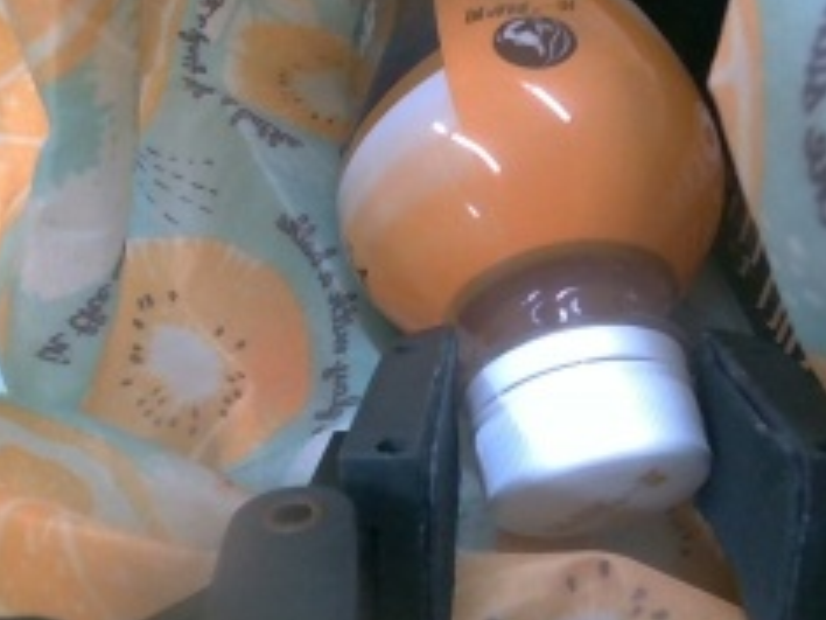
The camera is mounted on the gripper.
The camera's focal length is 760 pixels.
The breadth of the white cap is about 2.7 cm.
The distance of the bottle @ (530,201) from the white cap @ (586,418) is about 4.0 cm.
